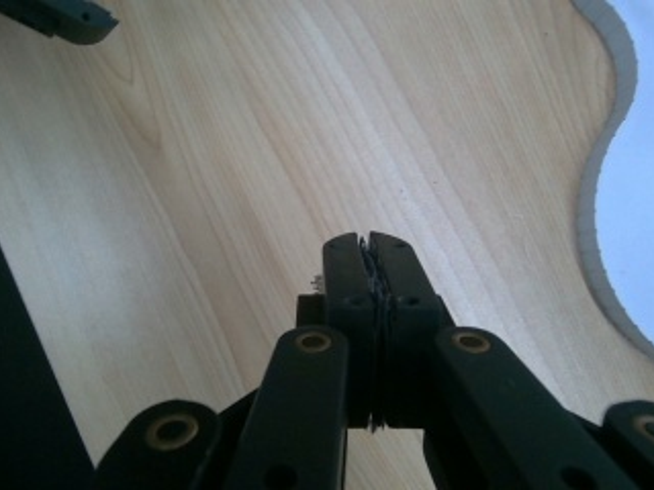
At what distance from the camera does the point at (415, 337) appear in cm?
approximately 8.1 centimetres
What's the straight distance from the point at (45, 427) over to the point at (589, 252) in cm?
approximately 31.1 centimetres
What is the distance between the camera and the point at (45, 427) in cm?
approximately 25.1 centimetres
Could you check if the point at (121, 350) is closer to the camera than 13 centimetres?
no
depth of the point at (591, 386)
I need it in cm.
approximately 22.5 centimetres
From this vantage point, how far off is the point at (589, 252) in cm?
approximately 22.3 centimetres
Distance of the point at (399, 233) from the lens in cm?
approximately 23.3 centimetres
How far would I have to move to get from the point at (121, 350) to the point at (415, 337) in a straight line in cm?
approximately 19.7 centimetres
